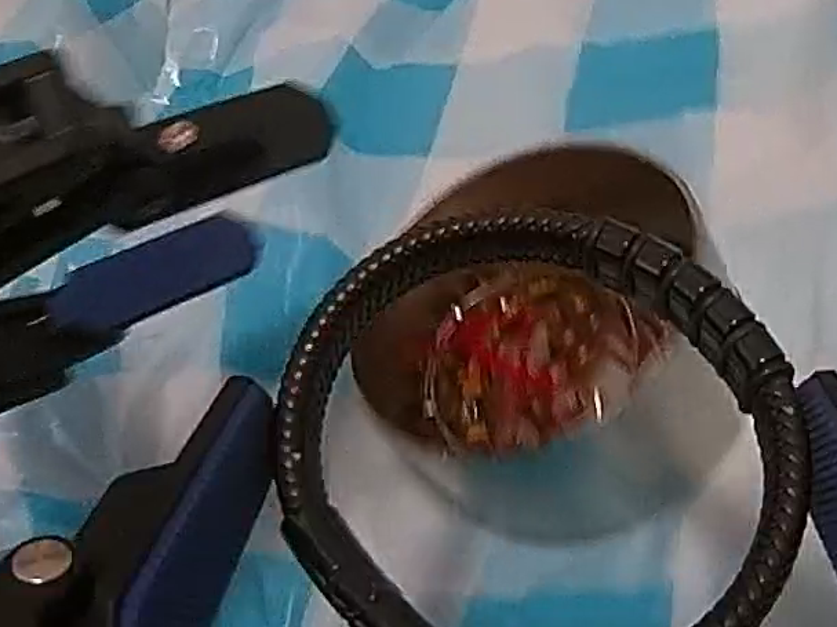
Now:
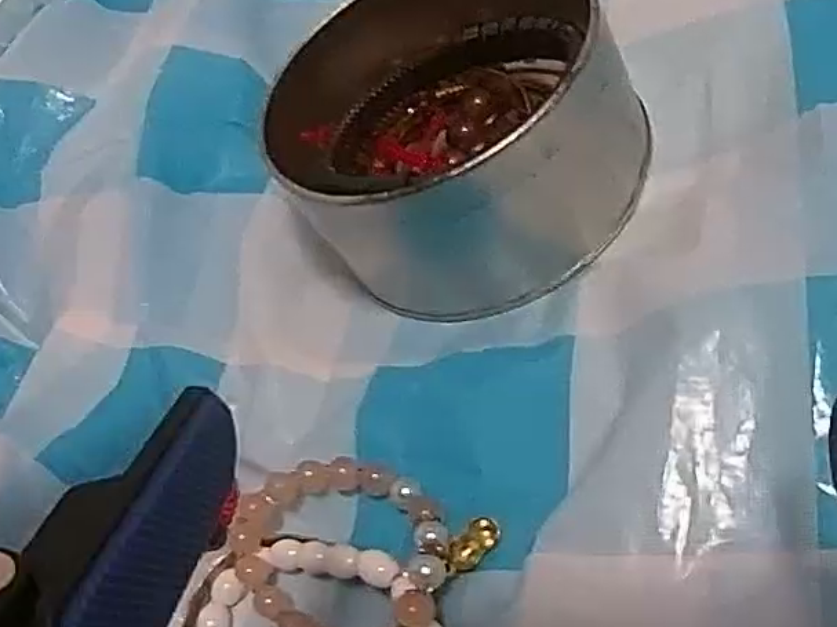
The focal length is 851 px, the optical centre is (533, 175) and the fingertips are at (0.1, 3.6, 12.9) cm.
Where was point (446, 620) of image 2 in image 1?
out of view
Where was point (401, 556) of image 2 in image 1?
out of view
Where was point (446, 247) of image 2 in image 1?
[543, 493]
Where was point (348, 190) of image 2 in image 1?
[445, 439]
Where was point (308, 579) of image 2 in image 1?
out of view
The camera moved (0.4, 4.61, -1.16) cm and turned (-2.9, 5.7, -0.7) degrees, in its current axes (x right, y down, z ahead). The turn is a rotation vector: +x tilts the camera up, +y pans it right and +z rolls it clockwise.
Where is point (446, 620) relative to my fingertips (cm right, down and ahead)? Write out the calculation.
Same point in image 1: out of view, so can't triangulate
Estimated depth ≈ 15.5 cm
Right of the camera ≈ -1.8 cm
Down from the camera ≈ 9.0 cm
From the fingertips = (right, down, depth) - fingertips = (-1.8, 9.0, 15.5) - (0.1, 3.6, 12.9) = (-1.9, 5.4, 2.6) cm
Is that point where the fingertips would close? no
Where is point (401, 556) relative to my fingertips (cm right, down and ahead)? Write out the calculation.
Same point in image 1: out of view, so can't triangulate
Estimated depth ≈ 17.2 cm
Right of the camera ≈ -2.9 cm
Down from the camera ≈ 8.4 cm
From the fingertips = (right, down, depth) - fingertips = (-2.9, 8.4, 17.2) - (0.1, 3.6, 12.9) = (-3.0, 4.8, 4.3) cm
Is that point where the fingertips would close? no
